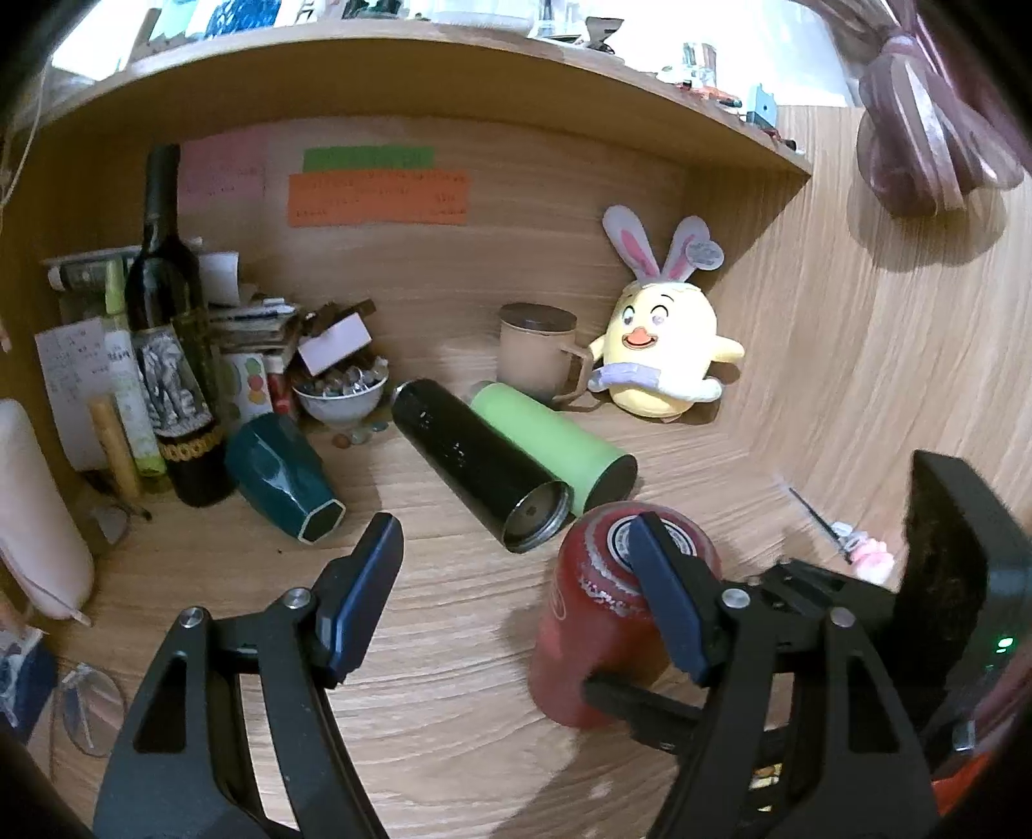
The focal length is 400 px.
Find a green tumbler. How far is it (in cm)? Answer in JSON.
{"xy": [600, 473], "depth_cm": 28.5}
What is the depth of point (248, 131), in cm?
26.9
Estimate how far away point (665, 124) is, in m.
0.282
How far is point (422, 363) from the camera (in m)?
0.489
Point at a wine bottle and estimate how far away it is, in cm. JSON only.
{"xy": [184, 394], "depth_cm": 22.1}
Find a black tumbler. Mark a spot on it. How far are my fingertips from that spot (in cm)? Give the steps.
Where the fingertips would meet: pixel (515, 521), depth ≈ 13.1 cm
Black tumbler: pixel (521, 502), depth ≈ 25.6 cm
Forward = object depth - fingertip depth = 25.6 - 13.1 = 12.5 cm
Right of the fingertips ≈ 0.4 cm
Down from the fingertips ≈ 2.0 cm
Total distance = √(forward² + right² + down²) = √(12.5² + 0.4² + 2.0²) = 12.7 cm
